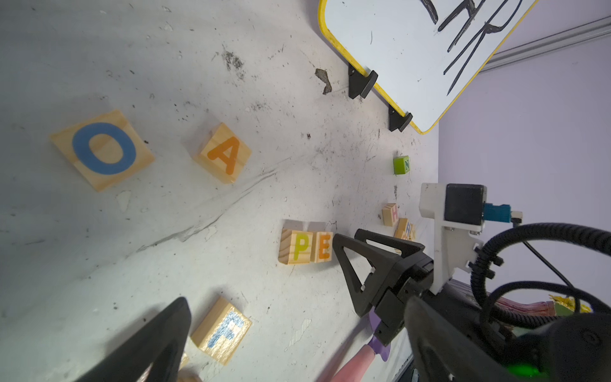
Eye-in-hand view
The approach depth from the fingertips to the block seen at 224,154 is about 84 mm.
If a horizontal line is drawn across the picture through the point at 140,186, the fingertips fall below it.
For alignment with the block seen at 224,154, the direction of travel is left.
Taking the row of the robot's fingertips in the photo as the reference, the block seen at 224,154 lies above it.
